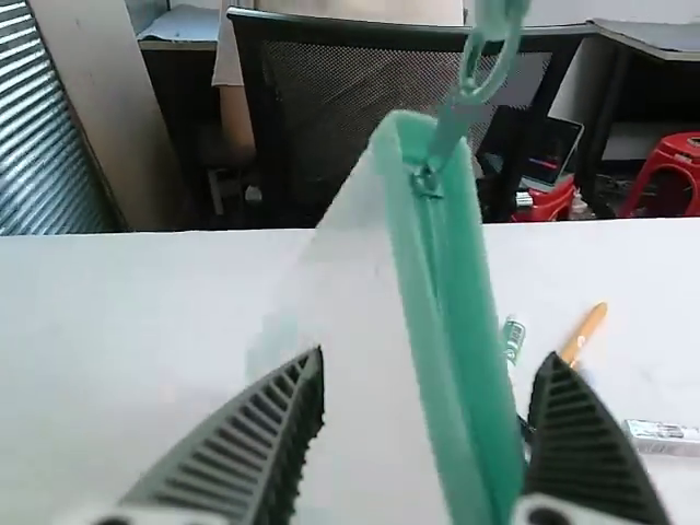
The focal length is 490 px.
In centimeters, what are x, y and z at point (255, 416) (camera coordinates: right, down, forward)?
(-2.1, 3.3, 10.7)

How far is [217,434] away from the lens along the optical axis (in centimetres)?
10.1

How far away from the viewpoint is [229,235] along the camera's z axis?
535mm

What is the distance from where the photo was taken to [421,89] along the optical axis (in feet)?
2.418

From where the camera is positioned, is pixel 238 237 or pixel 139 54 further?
pixel 139 54

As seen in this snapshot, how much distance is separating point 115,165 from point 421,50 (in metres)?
0.737

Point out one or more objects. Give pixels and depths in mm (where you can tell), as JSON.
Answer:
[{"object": "orange-yellow pen", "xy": [583, 331], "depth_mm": 424}, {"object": "tabletop", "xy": [109, 305], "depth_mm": 439}, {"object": "translucent pouch", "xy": [360, 327]}]

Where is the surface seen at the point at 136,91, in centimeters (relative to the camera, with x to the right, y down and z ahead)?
(-53.3, -42.8, 122.6)

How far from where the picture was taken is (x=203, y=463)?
0.307 ft

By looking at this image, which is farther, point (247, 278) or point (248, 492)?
point (247, 278)

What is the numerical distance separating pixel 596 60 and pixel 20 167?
2222mm

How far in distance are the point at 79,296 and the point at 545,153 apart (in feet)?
4.282

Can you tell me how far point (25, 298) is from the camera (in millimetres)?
444

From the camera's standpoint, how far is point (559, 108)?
2.274 m

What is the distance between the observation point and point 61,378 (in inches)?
14.67

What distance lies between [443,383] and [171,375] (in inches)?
12.38

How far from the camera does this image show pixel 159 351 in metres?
0.399

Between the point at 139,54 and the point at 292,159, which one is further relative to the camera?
the point at 139,54
